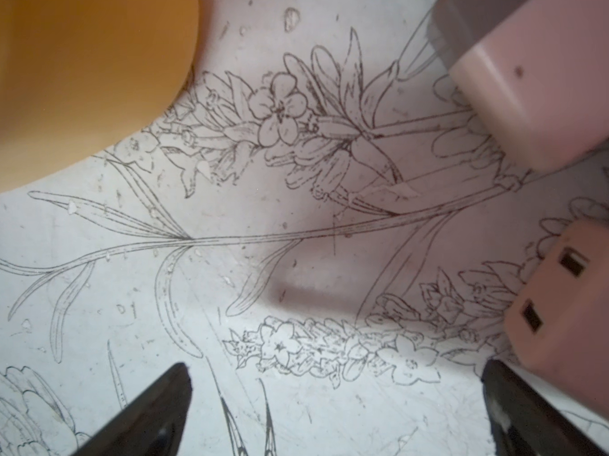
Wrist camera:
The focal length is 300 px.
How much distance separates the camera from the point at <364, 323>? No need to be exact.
Its depth is about 114 mm.

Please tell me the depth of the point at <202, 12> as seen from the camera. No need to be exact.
About 103 mm from the camera.

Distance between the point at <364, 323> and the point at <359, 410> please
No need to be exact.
My estimate is 37 mm.

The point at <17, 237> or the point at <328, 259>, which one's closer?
The point at <328, 259> is in front.

